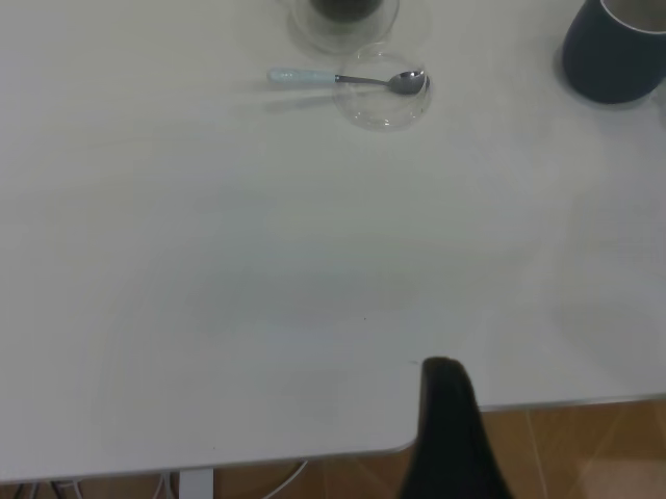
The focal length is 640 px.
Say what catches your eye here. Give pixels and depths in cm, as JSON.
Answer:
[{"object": "spoon", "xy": [350, 77], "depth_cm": 59.4}]

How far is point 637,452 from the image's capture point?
1.452 metres

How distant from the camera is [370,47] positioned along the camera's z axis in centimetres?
61.1

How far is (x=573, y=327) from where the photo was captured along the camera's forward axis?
49.9 cm

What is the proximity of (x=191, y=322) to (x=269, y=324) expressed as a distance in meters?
0.059

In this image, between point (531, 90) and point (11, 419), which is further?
point (531, 90)

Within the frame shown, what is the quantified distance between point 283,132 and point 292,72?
0.215ft

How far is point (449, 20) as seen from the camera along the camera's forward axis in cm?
62.9

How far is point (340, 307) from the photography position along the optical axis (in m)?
0.501

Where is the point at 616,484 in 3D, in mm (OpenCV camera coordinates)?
(610, 505, 1421)

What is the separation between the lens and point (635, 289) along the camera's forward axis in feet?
1.685

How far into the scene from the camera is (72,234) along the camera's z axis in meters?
0.521

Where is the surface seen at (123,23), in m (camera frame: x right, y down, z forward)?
(-0.208, -0.224, 0.616)

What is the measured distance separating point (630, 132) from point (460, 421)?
1.813 ft

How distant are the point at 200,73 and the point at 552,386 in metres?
0.409

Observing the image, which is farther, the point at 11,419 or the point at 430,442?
the point at 11,419

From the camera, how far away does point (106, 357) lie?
1.575ft

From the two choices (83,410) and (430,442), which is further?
(83,410)
